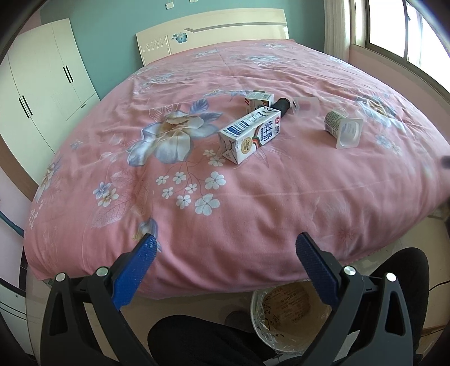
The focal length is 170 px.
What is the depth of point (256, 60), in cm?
71.8
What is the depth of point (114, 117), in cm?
52.0
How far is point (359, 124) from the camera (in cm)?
23.1
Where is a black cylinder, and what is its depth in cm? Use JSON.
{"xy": [281, 104], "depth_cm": 32.6}
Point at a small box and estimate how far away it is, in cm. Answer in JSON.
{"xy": [247, 134], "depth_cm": 23.8}
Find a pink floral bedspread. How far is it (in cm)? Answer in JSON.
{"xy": [141, 167], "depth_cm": 30.7}
